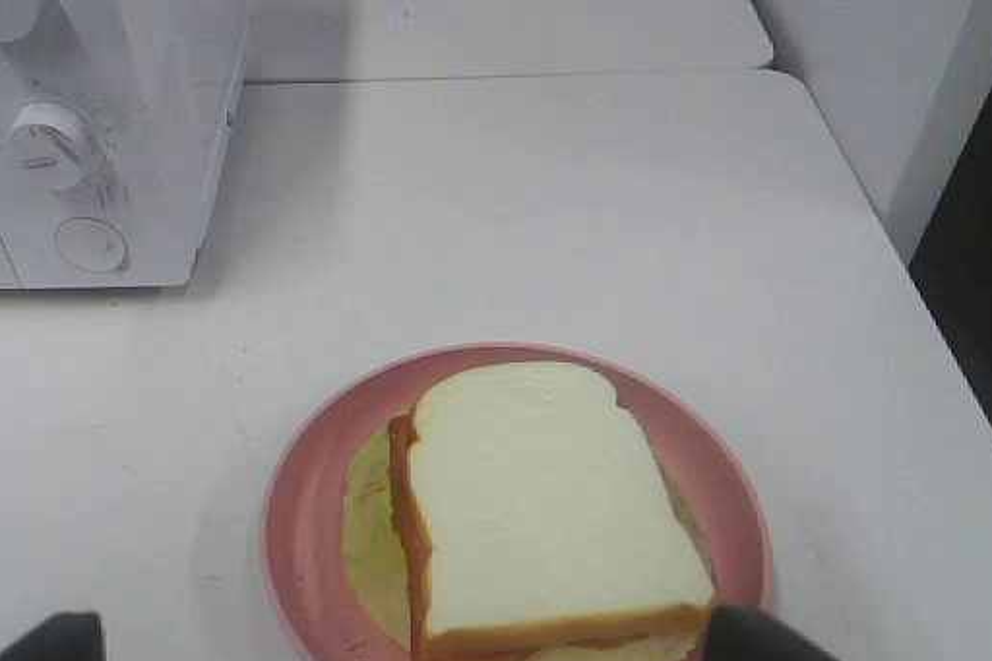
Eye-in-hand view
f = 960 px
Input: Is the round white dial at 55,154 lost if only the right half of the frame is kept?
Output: yes
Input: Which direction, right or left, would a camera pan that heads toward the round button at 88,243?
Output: left
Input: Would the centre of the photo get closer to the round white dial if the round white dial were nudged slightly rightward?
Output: yes
